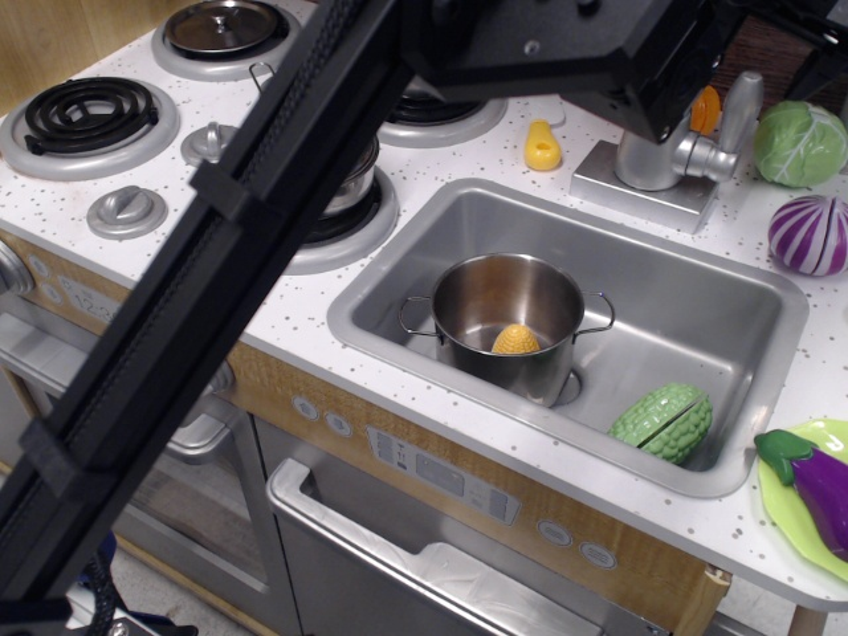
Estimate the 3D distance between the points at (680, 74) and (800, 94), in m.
0.341
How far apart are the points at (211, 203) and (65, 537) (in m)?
0.087
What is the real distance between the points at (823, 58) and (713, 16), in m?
0.066
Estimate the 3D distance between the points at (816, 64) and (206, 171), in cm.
40.4
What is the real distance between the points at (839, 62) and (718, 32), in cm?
6.9
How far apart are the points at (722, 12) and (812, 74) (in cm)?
6.5
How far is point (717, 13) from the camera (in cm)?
46.8
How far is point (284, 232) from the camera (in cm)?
18.9
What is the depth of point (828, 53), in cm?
45.2
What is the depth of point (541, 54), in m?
0.177
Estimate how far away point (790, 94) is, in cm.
49.3
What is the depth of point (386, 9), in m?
0.176
